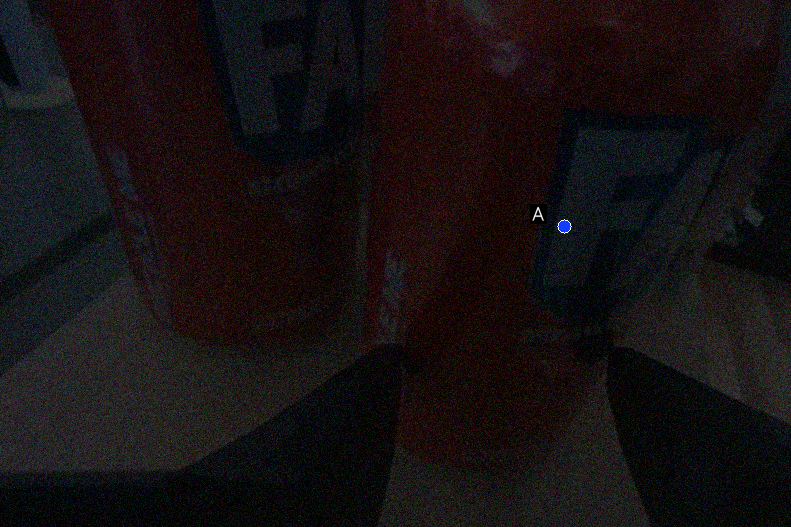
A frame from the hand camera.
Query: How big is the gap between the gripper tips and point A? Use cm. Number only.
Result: 4.6
